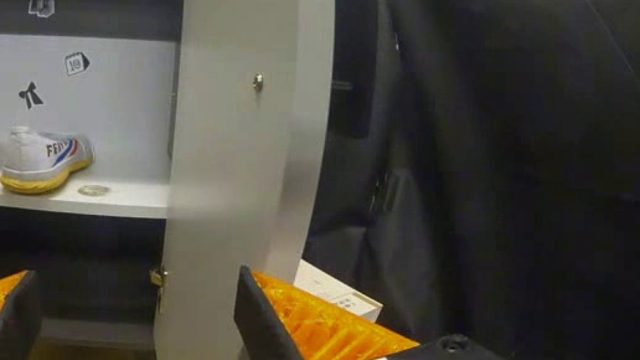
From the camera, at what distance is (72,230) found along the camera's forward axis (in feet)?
1.842

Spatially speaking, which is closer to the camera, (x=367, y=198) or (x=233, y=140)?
(x=233, y=140)

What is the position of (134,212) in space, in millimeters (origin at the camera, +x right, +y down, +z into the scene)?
(-186, 43, 374)

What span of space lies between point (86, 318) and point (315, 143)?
0.426m

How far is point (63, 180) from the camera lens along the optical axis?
36.0cm

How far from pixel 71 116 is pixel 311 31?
570 millimetres

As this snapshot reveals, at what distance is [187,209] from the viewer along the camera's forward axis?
0.936ft

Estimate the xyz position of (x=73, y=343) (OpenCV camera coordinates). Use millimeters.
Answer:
(-247, 228, 356)

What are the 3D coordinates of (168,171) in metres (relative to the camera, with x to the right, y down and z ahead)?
(-0.206, -0.011, 0.512)

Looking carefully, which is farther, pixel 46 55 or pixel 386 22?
pixel 386 22

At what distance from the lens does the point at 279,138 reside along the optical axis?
0.139 metres

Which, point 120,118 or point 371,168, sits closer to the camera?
point 120,118

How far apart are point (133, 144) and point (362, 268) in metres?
0.807

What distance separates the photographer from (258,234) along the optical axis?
155mm

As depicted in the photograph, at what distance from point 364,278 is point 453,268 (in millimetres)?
300

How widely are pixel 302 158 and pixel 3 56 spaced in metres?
0.606

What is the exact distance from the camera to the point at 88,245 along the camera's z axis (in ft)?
1.864

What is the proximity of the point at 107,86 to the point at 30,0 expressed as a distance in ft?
0.700

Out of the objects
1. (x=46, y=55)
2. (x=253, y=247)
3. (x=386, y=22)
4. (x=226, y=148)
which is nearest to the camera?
(x=253, y=247)

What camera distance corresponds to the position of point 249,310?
0.136 m

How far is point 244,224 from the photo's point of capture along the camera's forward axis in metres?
0.169

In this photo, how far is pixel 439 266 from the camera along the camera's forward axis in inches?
38.95

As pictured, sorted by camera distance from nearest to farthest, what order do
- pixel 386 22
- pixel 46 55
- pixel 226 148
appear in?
pixel 226 148
pixel 46 55
pixel 386 22
